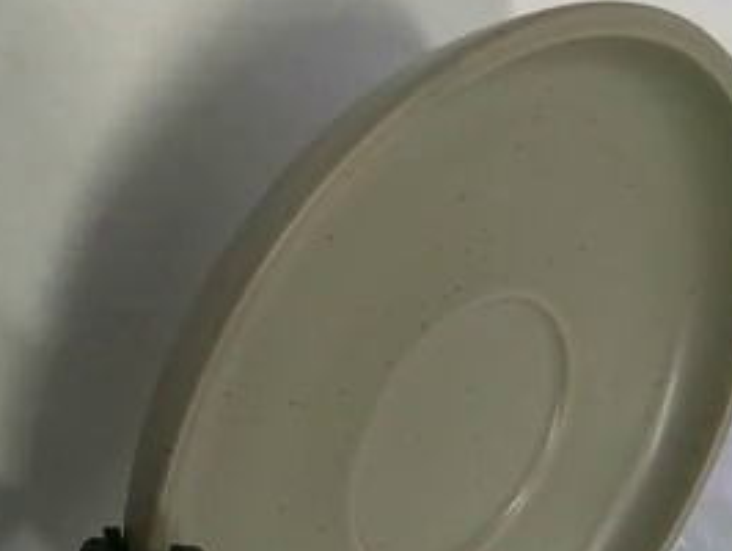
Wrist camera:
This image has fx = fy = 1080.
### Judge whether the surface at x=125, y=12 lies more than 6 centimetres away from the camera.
yes

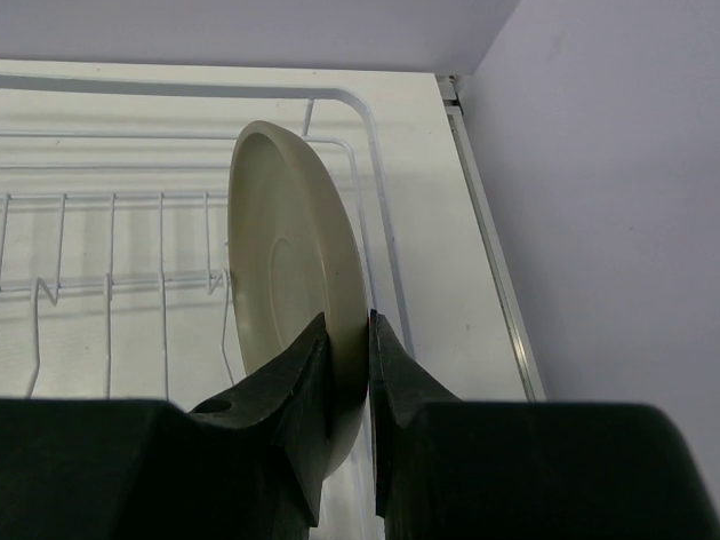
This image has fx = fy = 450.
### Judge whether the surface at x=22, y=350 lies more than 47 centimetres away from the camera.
no

